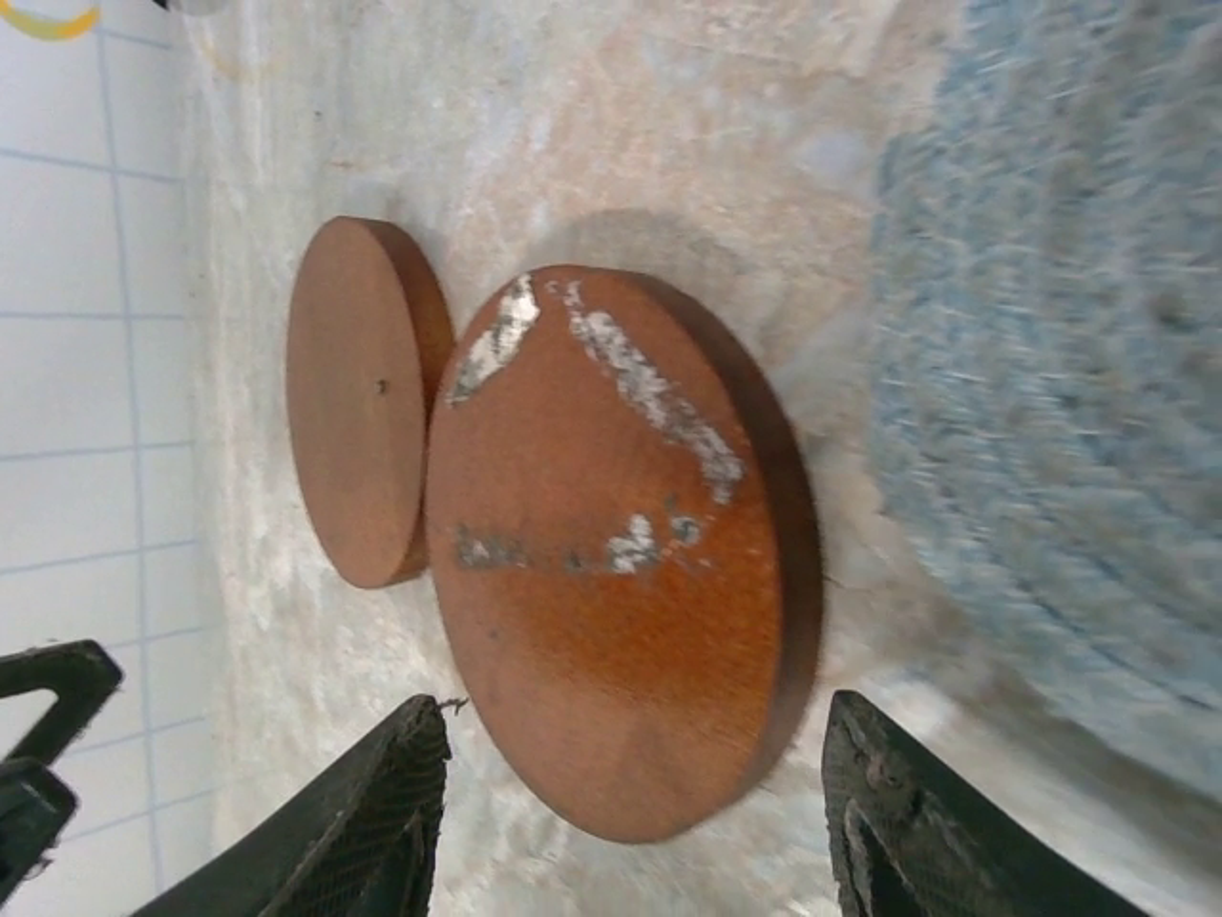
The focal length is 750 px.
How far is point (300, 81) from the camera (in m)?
0.261
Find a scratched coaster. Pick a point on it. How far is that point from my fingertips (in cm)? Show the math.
Where the fingertips would meet: at (634, 732), depth ≈ 9.5 cm
Scratched coaster: at (621, 524), depth ≈ 12.9 cm
Ahead = object depth - fingertip depth = 12.9 - 9.5 = 3.4 cm
Right of the fingertips ≈ -0.1 cm
Down from the fingertips ≈ -2.4 cm
Distance = √(ahead² + right² + down²) = √(3.4² + (-0.1)² + (-2.4)²) = 4.2 cm
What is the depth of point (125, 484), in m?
0.483
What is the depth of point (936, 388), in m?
0.090
